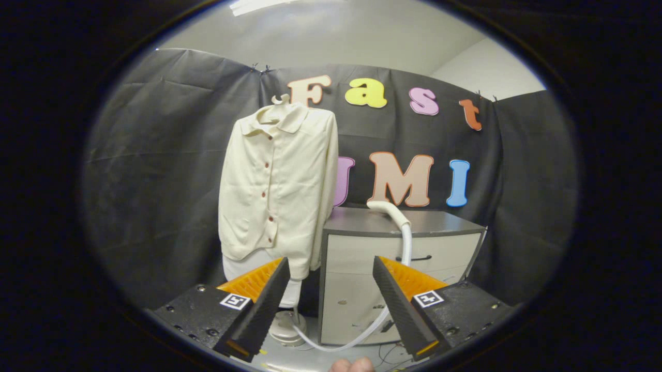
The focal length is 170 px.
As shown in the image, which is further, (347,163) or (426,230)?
(347,163)

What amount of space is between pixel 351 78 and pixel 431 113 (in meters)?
0.534

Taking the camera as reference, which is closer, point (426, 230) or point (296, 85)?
point (426, 230)

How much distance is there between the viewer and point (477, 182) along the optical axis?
0.776m

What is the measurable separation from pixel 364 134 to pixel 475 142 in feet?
2.445

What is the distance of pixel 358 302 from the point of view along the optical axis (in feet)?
1.584

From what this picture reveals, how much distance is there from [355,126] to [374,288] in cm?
83.9

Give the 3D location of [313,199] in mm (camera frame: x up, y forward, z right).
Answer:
(-23, 486, -65)

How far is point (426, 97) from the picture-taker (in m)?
0.768

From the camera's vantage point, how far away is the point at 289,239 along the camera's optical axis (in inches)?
18.90

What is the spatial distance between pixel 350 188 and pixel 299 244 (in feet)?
1.554

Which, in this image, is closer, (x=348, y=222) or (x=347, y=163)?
(x=348, y=222)

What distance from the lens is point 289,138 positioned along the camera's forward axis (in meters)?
0.498

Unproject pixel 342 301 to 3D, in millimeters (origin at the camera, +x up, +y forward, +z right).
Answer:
(-445, 486, 25)

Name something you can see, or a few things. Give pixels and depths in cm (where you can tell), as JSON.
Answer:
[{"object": "grey cabinet", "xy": [439, 222], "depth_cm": 52.4}, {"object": "cream button-up shirt", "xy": [276, 189], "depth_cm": 49.8}, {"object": "dark handle", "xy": [417, 258], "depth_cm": 43.4}, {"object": "white hanger", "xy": [279, 99]}]

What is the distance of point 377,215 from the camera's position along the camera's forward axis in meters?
0.648

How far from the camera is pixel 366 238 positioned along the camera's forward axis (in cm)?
44.7

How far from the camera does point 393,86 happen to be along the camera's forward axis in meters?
0.781
